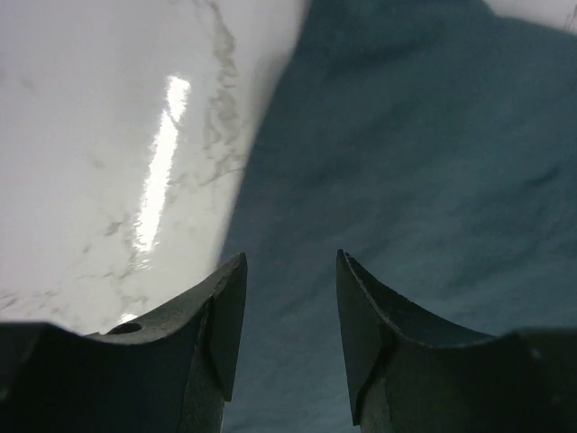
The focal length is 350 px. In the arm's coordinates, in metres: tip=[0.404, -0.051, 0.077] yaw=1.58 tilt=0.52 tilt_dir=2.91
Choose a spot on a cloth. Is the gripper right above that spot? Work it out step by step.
Cloth: pixel (416, 149)
Where the gripper would land: (274, 205)
Offset right in the picture ≈ 0.087 m
Offset up in the picture ≈ 0.032 m
Picture right, in the arm's axes = (cos(yaw), sin(yaw)) = (cos(1.58), sin(1.58)) = (-0.009, 1.000)
Picture up, in the arm's axes = (-sin(yaw), cos(yaw)) = (-1.000, -0.009)
Move = offset right · picture right + offset up · picture up = 0.087 · (-0.009, 1.000) + 0.032 · (-1.000, -0.009) = (-0.033, 0.087) m
Goal = tip + move = (0.404, -0.051) + (-0.033, 0.087) = (0.371, 0.036) m
Length of the move = √((-0.033)² + 0.087²) = 0.093 m
Lined up (within 0.02 m)? 0.093 ≥ 0.02, so no
